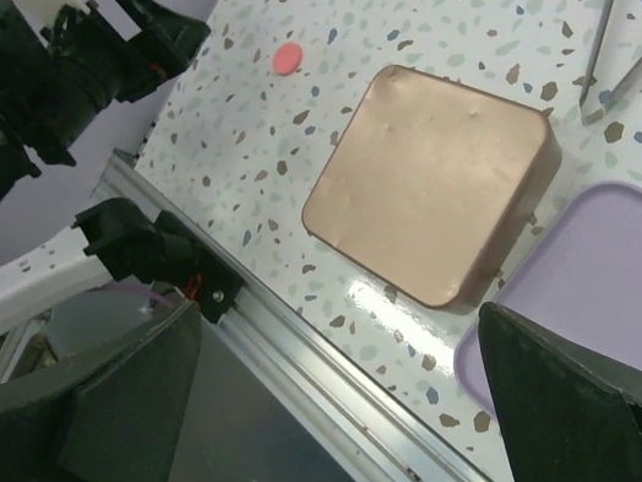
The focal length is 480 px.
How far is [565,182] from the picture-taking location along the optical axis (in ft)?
1.355

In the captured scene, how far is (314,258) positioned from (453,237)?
0.651ft

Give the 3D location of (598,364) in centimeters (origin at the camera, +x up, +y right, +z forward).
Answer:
(-2.4, 5.5, 9.1)

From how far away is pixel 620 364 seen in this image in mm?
91

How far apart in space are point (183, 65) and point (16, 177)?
0.599 feet

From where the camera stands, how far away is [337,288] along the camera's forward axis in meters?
0.525

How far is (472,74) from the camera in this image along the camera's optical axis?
1.595ft

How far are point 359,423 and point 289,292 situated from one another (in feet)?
0.550

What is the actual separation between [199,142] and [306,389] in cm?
39.4

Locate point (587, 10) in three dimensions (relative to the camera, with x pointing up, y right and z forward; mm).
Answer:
(212, 245, 433)

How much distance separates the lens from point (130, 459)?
0.331 feet

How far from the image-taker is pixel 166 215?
710 millimetres

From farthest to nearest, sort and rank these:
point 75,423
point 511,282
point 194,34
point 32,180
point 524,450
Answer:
point 32,180 → point 194,34 → point 511,282 → point 524,450 → point 75,423

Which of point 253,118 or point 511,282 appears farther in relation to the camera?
point 253,118

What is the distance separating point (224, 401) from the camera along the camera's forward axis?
1.897 ft

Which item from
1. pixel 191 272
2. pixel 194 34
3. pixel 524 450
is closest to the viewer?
pixel 524 450

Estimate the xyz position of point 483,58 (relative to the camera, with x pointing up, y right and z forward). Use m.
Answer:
(0.184, 0.164, 0.483)

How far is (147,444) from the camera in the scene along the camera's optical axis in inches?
4.31

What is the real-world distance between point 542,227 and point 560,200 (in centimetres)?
2.8

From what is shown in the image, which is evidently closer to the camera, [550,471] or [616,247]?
[550,471]

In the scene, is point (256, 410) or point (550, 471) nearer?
point (550, 471)

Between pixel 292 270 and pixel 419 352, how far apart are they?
0.601ft

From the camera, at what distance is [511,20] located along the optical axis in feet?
1.554
